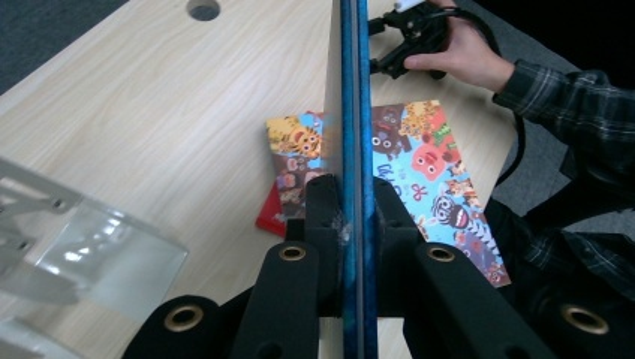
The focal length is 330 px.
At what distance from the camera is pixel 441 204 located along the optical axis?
42.0cm

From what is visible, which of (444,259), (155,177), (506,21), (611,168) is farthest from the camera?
(506,21)

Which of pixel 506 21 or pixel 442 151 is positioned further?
pixel 506 21

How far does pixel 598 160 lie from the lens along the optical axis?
1.445 ft

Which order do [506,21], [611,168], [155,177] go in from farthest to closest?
[506,21] → [611,168] → [155,177]

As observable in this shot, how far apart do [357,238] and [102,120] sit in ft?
1.453

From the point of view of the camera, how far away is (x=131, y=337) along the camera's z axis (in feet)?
1.120

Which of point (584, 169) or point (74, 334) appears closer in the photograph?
point (74, 334)

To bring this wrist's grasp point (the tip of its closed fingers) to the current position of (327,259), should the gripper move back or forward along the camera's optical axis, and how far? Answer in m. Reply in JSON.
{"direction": "back", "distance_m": 0.034}

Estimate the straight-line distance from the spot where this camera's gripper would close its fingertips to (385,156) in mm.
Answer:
329

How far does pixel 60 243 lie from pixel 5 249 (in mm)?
52

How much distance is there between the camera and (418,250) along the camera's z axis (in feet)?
0.241

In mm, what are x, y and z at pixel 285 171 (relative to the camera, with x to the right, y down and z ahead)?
(-40, -10, 401)

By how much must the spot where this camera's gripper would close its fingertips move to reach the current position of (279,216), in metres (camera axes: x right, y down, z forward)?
(-0.057, 0.037, 0.287)

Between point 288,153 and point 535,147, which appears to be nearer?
point 288,153

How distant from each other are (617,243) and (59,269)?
709 millimetres

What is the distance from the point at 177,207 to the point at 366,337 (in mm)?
366

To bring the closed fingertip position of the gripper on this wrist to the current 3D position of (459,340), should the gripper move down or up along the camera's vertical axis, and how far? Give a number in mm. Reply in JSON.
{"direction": "down", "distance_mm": 18}

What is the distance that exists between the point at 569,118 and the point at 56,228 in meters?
0.649

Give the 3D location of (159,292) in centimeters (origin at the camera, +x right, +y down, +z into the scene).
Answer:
(-17.5, 12.5, 35.8)

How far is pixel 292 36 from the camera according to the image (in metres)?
0.507

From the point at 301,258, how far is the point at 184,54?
475 millimetres

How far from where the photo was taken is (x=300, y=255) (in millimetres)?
73

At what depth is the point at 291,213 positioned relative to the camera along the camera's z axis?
1.258 ft

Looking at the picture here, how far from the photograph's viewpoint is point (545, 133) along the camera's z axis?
142.3cm

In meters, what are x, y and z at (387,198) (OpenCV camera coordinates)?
(0.019, 0.005, 0.089)

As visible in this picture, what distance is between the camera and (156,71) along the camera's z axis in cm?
44.5
